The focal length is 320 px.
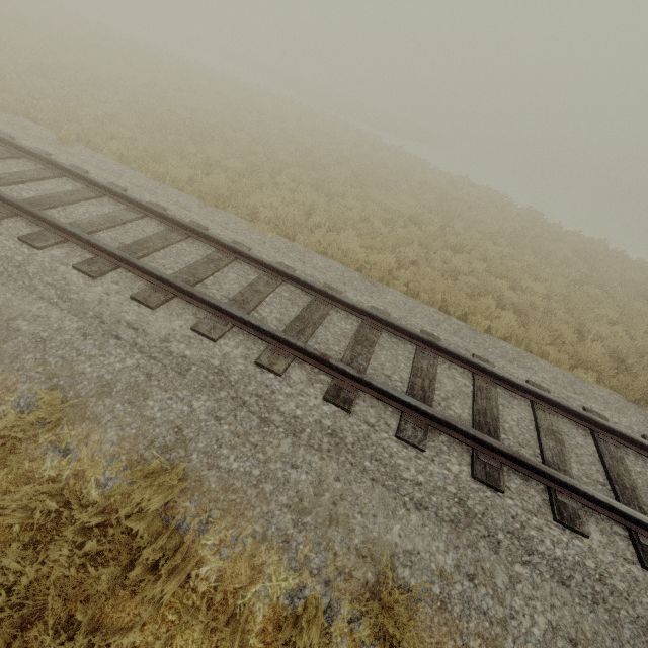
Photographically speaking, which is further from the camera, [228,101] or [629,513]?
[228,101]

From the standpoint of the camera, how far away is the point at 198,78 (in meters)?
21.9

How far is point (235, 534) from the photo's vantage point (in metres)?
2.98

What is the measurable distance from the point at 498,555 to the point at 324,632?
6.34 feet

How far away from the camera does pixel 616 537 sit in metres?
3.79

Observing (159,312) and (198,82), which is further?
(198,82)

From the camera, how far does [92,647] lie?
8.07 ft

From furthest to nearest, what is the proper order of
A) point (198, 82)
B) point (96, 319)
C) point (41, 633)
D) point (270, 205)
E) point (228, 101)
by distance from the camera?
point (198, 82) → point (228, 101) → point (270, 205) → point (96, 319) → point (41, 633)

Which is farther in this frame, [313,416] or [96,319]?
[96,319]

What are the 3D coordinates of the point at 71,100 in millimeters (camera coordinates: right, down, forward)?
(-8887, -7854, 11398)

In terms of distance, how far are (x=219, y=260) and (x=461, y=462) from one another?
4805 millimetres

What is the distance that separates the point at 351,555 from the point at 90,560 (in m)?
2.23

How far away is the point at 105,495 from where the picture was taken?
9.79 ft

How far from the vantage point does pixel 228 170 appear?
10805mm

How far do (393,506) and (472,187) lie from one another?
2238cm

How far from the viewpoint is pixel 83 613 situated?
2.46 meters

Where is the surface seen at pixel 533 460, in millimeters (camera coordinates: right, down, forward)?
(2586, 1685, 4008)

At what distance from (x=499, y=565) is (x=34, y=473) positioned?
4.71 metres

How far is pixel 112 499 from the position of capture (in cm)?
308

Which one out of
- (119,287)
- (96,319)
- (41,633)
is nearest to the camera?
(41,633)

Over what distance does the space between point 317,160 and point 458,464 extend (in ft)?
48.0
